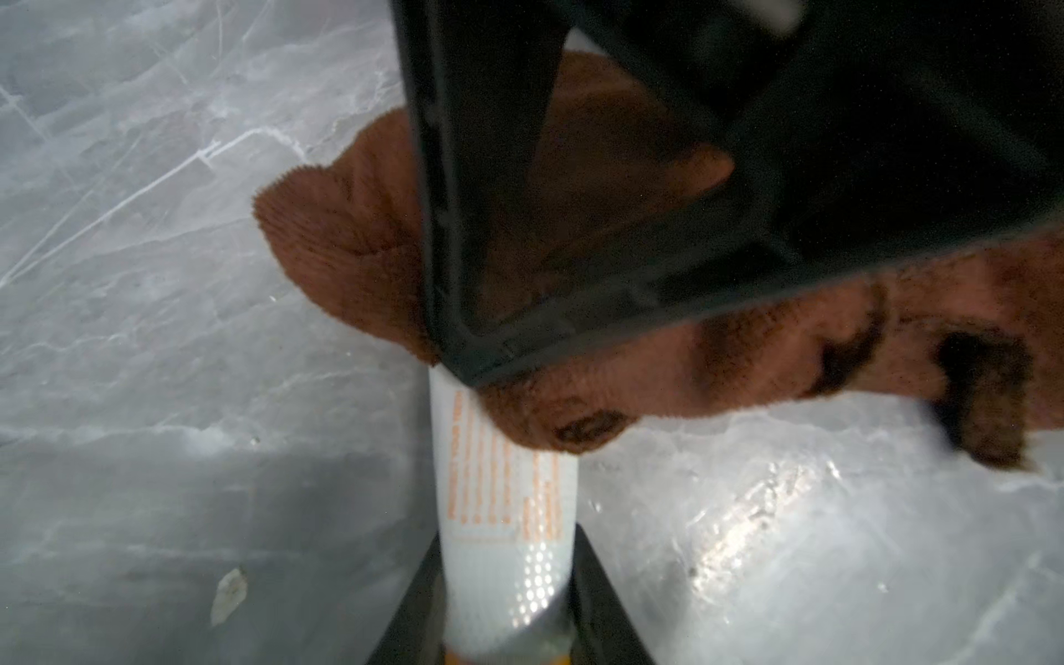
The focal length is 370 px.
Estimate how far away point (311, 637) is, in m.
0.095
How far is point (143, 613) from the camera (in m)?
0.099
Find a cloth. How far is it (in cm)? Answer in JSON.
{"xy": [944, 331], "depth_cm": 9.5}
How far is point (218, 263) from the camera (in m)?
0.121
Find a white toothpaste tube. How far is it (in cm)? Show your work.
Location: (504, 486)
Opposite edges: (439, 517), (575, 510)
Apparent size = √((575 - 439)² + (517 - 510)²) = 136 px
Actual size ≈ 3.0 cm
Distance = focal length × actual size / apparent size = 370 × 3.0 / 136 = 8.2 cm
